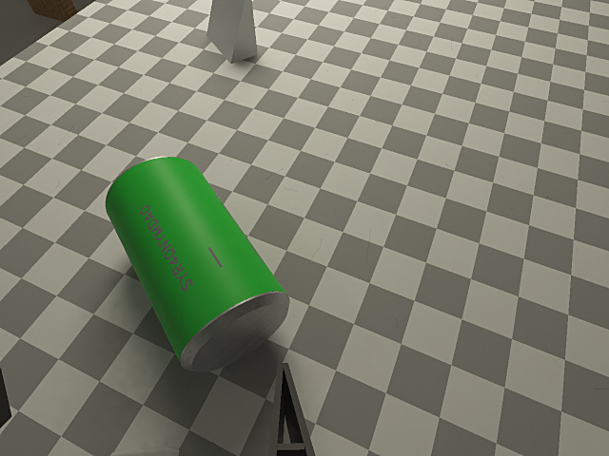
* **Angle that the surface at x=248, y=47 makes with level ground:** 90°
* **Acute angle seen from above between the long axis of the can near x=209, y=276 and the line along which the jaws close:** 57°
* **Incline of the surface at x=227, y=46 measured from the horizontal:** 67°
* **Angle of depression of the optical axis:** 57°
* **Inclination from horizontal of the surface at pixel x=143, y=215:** 24°
